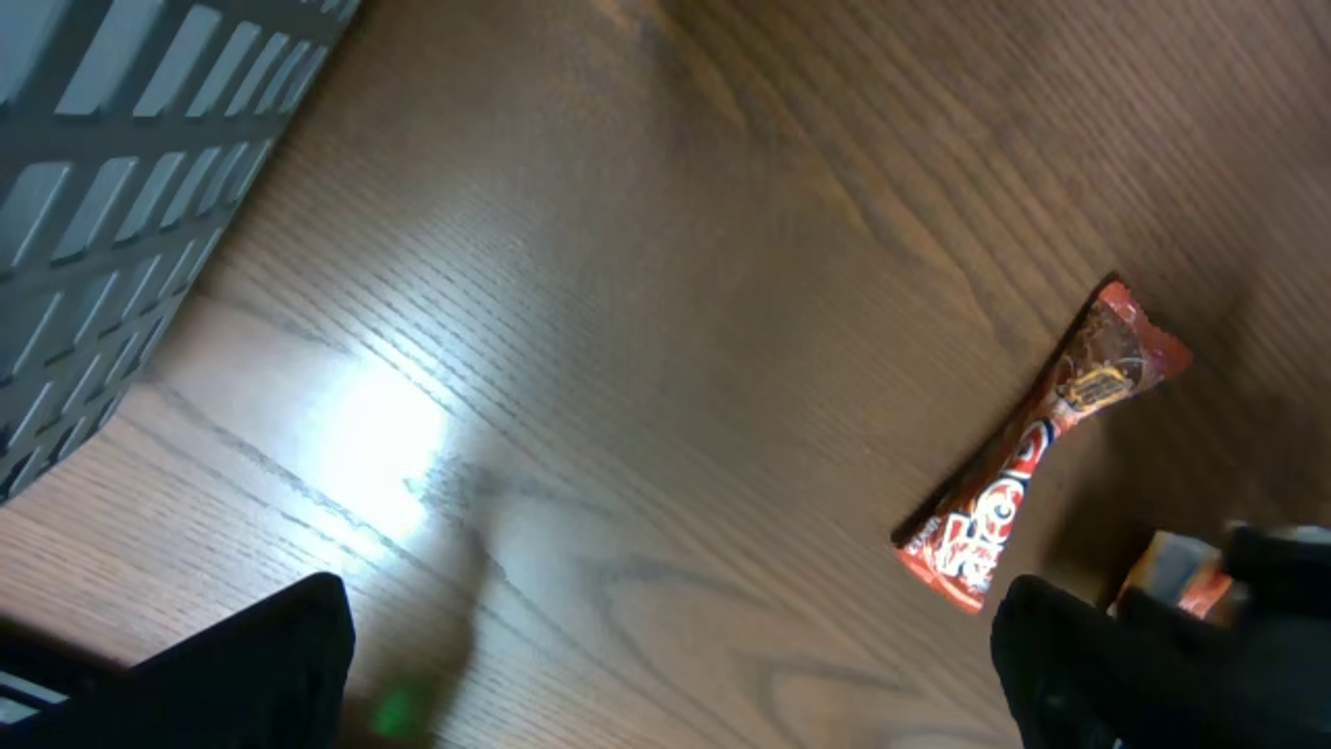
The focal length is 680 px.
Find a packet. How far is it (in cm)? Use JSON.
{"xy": [1115, 356], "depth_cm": 32.8}
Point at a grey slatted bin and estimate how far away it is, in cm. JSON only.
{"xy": [154, 86], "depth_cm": 15.0}
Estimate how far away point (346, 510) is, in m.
0.32
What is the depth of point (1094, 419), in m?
0.36
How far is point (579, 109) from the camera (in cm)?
28.1
